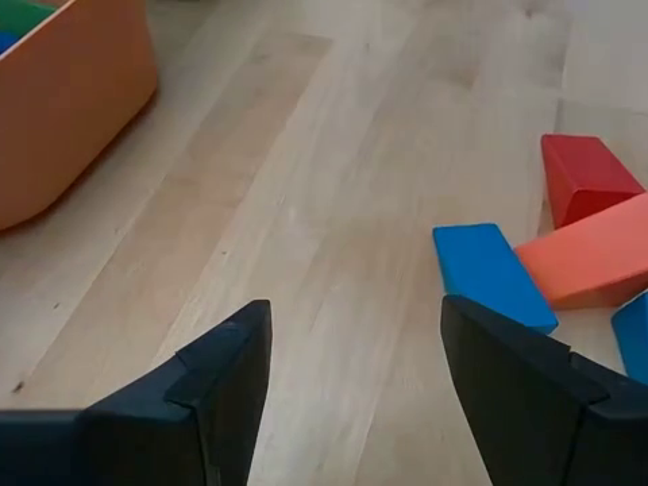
What is the distance between the camera and the spot at 500,92 in metres?
=> 0.253m.
is the spot at 350,353 nearer to camera compared to the spot at 463,30
=> Yep.
dist the spot at 343,101 to the spot at 332,363 in metres?
=> 0.153m.
